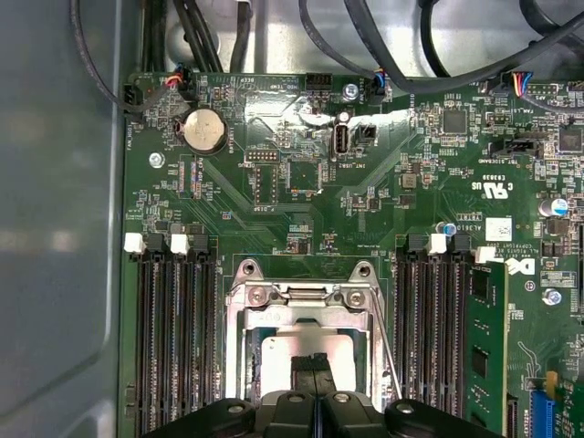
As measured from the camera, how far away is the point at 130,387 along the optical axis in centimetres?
17.3

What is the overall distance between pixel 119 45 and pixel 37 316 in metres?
0.13

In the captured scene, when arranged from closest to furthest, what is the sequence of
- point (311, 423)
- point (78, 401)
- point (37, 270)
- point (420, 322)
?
point (311, 423)
point (37, 270)
point (78, 401)
point (420, 322)

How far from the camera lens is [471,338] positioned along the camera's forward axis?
0.17 meters

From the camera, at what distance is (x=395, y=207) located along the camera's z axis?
177mm

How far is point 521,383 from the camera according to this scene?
175 millimetres

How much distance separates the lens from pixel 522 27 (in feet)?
0.63

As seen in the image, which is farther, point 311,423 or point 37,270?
point 37,270

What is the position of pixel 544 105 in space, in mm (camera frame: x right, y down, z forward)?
(123, -57, 173)

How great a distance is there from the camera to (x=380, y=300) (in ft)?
0.57

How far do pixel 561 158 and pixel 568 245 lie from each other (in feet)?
0.14

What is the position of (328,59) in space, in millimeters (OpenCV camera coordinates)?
(21, -86, 191)

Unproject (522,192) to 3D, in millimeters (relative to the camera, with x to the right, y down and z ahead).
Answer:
(115, -15, 177)

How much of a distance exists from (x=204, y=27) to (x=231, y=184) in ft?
0.28

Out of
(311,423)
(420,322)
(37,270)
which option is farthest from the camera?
(420,322)

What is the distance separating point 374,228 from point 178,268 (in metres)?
0.10

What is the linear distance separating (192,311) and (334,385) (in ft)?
0.26

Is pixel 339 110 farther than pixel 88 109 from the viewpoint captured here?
Yes

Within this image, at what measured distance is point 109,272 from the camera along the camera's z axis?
0.552 feet

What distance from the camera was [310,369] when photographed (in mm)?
140

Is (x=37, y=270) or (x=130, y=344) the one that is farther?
(x=130, y=344)

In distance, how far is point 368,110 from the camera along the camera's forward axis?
7.01 inches

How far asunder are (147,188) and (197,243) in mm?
43
